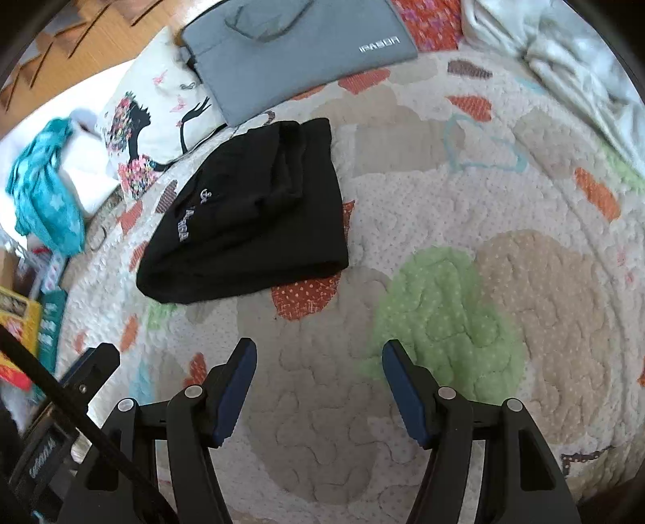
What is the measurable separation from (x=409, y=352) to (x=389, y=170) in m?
0.146

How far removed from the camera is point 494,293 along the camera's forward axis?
0.350ft

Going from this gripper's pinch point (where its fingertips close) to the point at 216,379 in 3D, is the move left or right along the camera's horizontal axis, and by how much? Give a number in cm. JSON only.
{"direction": "left", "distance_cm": 3.9}

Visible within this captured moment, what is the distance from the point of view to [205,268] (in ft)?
0.566

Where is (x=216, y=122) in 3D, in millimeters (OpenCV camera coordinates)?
(-210, -313, 402)

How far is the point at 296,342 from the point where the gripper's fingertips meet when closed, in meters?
0.026

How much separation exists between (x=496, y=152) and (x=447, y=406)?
0.679 ft

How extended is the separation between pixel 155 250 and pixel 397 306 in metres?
0.191

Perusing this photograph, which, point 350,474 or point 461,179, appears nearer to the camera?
point 350,474

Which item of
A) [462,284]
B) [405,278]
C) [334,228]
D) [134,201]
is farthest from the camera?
[134,201]

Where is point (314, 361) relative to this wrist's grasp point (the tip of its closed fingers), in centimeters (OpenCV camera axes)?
(-0.4, 1.3, 0.9)

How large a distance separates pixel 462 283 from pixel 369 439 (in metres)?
0.096

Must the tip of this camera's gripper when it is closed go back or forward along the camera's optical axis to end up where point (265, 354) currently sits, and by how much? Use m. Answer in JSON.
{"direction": "forward", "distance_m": 0.025}

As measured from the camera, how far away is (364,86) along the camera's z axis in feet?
0.912

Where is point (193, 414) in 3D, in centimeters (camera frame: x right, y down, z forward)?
(-3.9, 4.3, 6.2)

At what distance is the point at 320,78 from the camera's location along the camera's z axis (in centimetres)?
32.4

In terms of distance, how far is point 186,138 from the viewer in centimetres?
40.5

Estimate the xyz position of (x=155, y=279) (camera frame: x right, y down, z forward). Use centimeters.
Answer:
(-14.0, 0.2, 17.7)

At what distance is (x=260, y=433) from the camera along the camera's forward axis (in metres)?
0.129

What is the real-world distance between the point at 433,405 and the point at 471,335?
5.3 cm

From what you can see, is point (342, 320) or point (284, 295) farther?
point (284, 295)

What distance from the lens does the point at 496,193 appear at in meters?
0.137

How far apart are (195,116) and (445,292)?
52.6 cm

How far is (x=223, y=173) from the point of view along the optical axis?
195 mm

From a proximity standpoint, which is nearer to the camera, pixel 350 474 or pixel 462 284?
pixel 350 474

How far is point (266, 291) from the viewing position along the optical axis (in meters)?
0.179

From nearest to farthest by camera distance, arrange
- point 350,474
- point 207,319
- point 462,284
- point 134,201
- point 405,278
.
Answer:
point 350,474 < point 462,284 < point 405,278 < point 207,319 < point 134,201
